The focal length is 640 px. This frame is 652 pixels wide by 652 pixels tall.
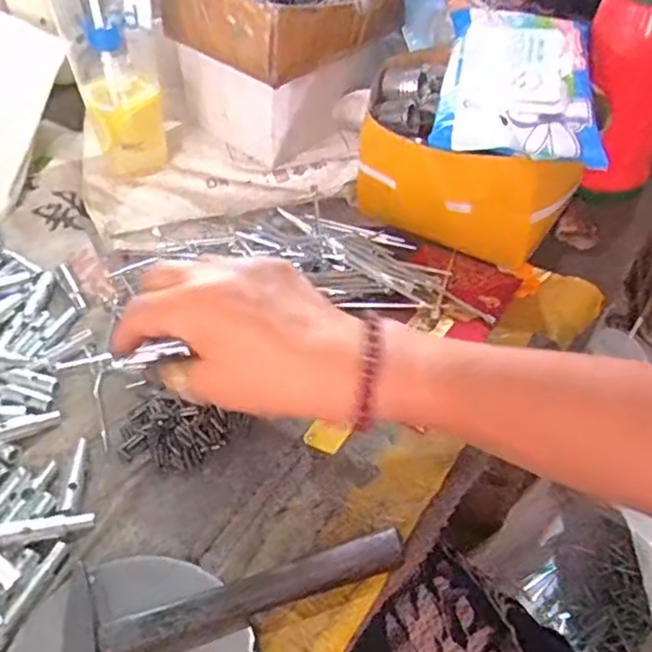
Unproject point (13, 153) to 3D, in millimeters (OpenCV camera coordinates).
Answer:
(-281, -155, 580)

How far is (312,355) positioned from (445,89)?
0.25 metres

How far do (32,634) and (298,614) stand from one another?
135mm

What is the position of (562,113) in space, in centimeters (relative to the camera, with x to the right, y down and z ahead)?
(15.6, -14.0, 42.1)

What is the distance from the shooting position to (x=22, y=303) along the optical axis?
0.47 meters

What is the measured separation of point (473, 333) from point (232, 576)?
0.24m

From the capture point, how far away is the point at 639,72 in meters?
0.49

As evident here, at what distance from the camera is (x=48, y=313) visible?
468 mm

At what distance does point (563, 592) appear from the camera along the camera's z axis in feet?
2.96

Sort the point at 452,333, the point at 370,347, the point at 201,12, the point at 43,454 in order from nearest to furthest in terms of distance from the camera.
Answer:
the point at 370,347, the point at 43,454, the point at 452,333, the point at 201,12

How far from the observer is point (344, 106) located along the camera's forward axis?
61.0cm

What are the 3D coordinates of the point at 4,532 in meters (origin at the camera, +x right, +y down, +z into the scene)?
(-0.173, 0.111, 0.341)

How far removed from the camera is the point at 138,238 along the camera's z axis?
524mm

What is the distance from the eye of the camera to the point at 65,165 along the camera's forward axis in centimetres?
59.2

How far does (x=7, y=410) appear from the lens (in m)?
0.41

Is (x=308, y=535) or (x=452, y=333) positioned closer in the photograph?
(x=308, y=535)

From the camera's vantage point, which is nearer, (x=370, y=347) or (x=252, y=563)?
(x=370, y=347)

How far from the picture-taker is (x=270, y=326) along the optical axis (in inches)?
12.18

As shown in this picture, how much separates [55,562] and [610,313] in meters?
1.15

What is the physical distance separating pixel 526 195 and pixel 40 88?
450 mm

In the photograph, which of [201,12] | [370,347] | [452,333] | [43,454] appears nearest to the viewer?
[370,347]

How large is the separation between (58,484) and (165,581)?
0.10 meters

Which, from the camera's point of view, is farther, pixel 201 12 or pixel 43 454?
pixel 201 12
